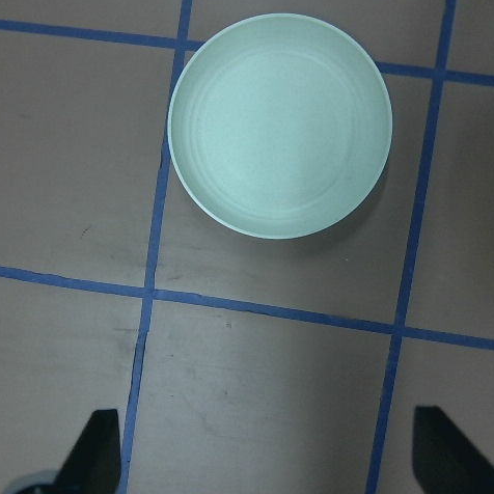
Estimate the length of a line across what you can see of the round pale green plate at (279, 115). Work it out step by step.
Physical size ~ 20.1 cm
Opposite edges: (168, 126), (391, 126)
Size in pixels = 391 - 168 = 223 px
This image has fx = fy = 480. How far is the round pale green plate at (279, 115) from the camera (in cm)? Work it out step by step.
Depth = focal length * physical size / size in pixels = 480 * 20.1 / 223 = 43.3 cm
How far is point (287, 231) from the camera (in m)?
0.440
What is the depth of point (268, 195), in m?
0.456
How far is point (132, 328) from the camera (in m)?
0.476
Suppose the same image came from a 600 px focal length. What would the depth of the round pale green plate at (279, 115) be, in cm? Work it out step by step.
Depth = focal length * physical size / size in pixels = 600 * 20.1 / 223 = 54.1 cm
